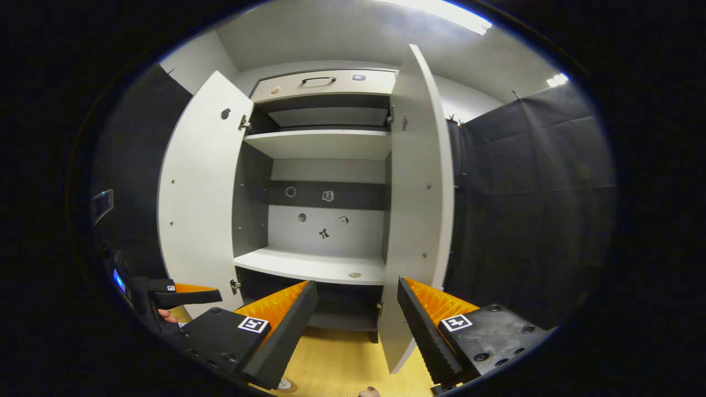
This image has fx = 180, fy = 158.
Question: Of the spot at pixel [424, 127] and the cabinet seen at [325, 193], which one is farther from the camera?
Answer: The cabinet seen at [325, 193].

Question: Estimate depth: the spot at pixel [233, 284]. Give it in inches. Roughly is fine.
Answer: Around 16 in.

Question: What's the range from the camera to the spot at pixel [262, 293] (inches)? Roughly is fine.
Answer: Around 22 in.

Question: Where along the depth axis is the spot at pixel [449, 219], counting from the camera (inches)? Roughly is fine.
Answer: Around 7 in.

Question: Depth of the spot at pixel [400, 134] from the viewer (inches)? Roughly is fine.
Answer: Around 14 in.

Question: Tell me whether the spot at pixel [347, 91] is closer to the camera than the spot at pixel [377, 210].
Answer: Yep.

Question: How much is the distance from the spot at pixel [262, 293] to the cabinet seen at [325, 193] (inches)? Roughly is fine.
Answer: Around 22 in.

